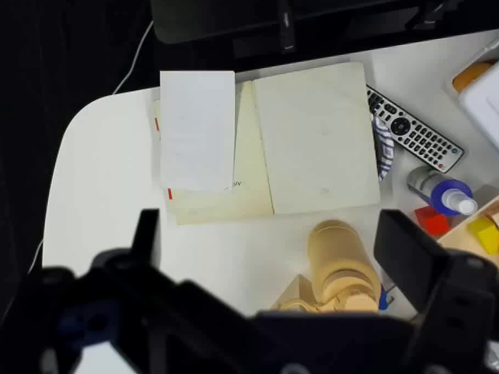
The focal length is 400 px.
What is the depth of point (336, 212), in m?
0.721
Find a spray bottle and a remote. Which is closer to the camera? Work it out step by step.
Spray bottle: pixel (441, 188), depth: about 56.2 cm
Remote: pixel (414, 128), depth: about 65.5 cm
Compare the depths: 56.2 < 65.5
Closer: spray bottle
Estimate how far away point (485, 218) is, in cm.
66.8
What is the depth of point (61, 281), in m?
0.105
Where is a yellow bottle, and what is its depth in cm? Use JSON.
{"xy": [336, 253], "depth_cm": 58.0}
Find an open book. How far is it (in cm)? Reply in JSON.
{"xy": [320, 138], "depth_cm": 67.4}
